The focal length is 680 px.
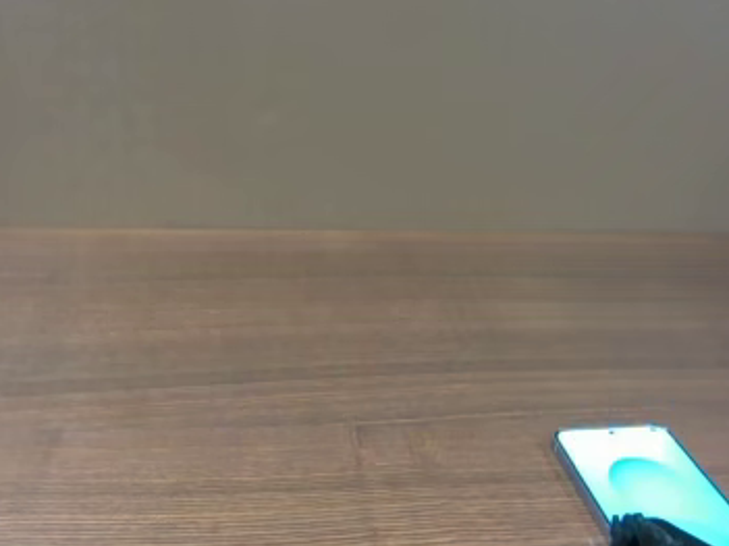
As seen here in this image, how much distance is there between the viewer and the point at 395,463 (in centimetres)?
36.3

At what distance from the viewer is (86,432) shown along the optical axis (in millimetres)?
360

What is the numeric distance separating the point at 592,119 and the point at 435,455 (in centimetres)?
39.9

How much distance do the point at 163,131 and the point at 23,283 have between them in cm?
17.4

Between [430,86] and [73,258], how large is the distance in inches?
13.36

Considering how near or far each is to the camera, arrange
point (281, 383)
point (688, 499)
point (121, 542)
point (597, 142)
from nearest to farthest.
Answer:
1. point (121, 542)
2. point (688, 499)
3. point (281, 383)
4. point (597, 142)

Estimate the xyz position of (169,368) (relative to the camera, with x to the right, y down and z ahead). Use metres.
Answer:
(-0.126, 0.061, 0.422)

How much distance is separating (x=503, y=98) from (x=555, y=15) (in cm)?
7.7

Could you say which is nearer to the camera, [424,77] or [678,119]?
[424,77]

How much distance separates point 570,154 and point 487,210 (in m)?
0.091

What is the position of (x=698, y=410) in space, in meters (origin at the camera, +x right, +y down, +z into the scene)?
(0.209, 0.087, 0.435)

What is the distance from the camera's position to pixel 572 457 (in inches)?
14.66

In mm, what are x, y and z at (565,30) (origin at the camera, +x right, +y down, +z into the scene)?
(170, -206, 598)

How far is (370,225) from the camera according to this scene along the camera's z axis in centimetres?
65.2

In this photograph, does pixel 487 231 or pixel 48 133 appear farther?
pixel 487 231

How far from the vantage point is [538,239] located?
66.6 cm

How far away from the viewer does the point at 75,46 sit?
53.3 cm

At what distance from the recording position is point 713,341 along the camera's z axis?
0.517m

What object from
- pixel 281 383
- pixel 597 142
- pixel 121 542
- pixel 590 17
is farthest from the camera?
pixel 597 142

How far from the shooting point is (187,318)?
0.479 meters

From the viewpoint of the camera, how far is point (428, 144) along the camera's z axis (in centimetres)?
62.5

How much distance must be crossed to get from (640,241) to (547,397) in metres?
0.312
